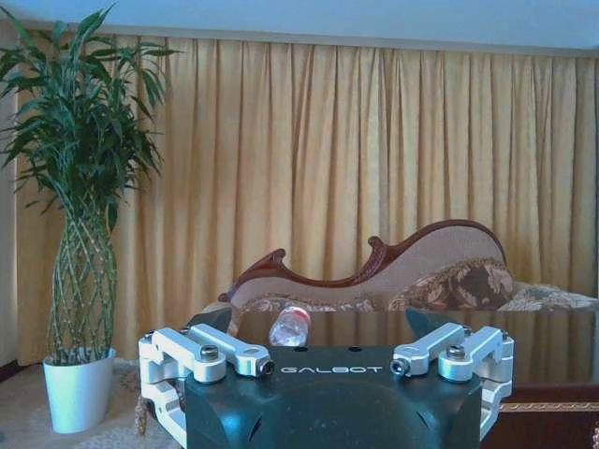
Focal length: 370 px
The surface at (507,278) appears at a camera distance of 1939 millimeters.
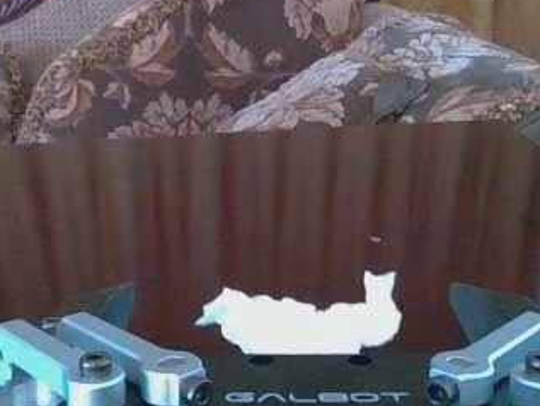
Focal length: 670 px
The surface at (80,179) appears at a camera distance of 422 millimeters.
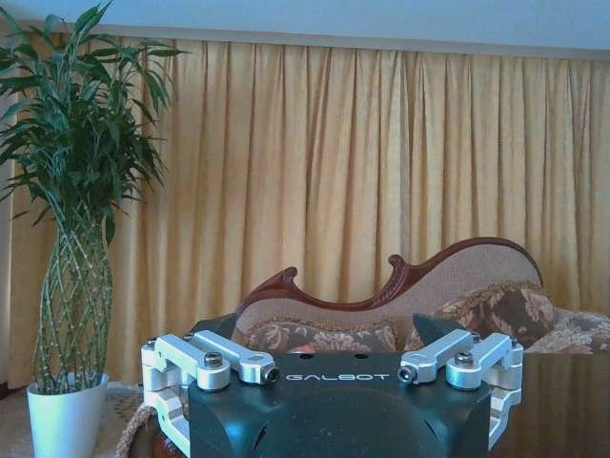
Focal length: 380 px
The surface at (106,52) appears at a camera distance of 1898 millimeters.
